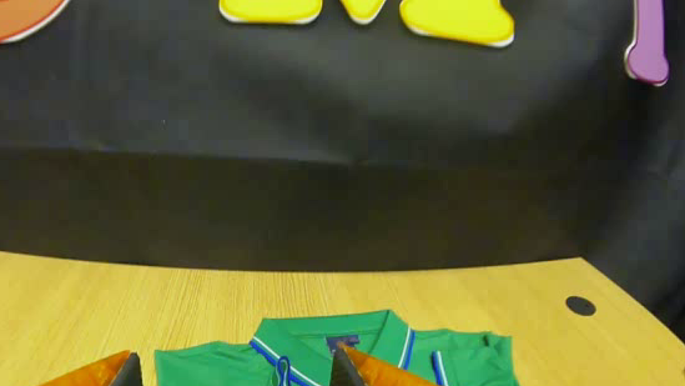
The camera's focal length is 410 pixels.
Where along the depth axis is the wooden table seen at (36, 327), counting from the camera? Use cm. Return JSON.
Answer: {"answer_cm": 29.3}
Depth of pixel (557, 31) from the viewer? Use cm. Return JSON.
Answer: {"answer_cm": 41.3}
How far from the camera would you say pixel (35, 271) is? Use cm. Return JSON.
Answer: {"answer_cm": 38.0}
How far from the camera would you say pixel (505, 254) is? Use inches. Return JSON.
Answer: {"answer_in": 22.0}
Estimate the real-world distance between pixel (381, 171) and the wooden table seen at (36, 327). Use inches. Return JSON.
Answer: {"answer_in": 16.5}
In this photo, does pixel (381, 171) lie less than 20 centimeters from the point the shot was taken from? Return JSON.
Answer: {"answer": false}
